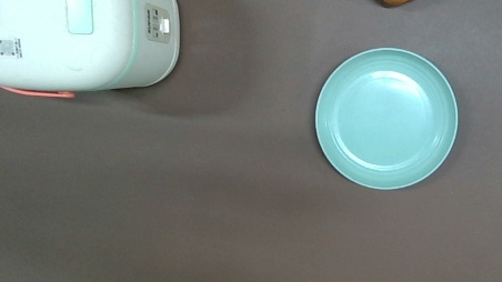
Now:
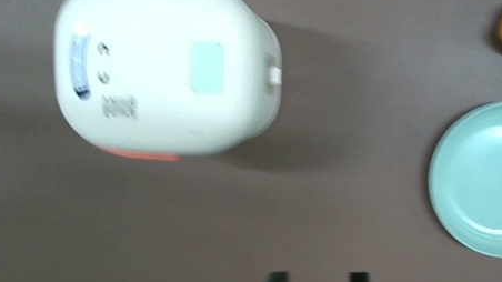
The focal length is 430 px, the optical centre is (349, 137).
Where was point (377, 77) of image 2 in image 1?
[268, 28]
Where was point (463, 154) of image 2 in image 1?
[346, 97]
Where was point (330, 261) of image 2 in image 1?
[233, 196]
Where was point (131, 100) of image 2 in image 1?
[15, 40]
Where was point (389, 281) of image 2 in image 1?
[286, 214]
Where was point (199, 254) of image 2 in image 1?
[117, 192]
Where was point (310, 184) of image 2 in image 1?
[212, 127]
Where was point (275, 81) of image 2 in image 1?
[164, 30]
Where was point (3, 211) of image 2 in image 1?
out of view
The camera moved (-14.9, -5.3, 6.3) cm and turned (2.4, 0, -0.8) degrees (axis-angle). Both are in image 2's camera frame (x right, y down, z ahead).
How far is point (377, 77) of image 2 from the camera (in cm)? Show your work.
Same point in image 1: (268, 28)
Lens distortion: small
Without the rotation = (268, 28) rotated by (-2.4, 0, 0.8) degrees = (270, 46)
Disparity in x = 270 - 377 = -107 px
Pixels from centre = 270 - 349 = -79 px
Depth = (focal length * move right - pixels from centre * move ahead) / disparity = (430 * (-14.9) - (-79) * 6.3) / (-107) = (-6407 - (-497.7)) / (-107) = -5909.3 / (-107) = 55.2 cm
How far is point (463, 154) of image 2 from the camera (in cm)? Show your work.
Same point in image 1: (346, 97)
Lens distortion: small
Without the rotation = (346, 97) rotated by (-2.4, 0, 0.8) degrees = (346, 115)
Disparity in x = 346 - 463 = -117 px
Pixels from centre = 346 - 349 = -3 px
Depth = (focal length * move right - pixels from centre * move ahead) / disparity = (430 * (-14.9) - (-3) * 6.3) / (-117) = (-6407 - (-18.9)) / (-117) = -6388.1 / (-117) = 54.6 cm
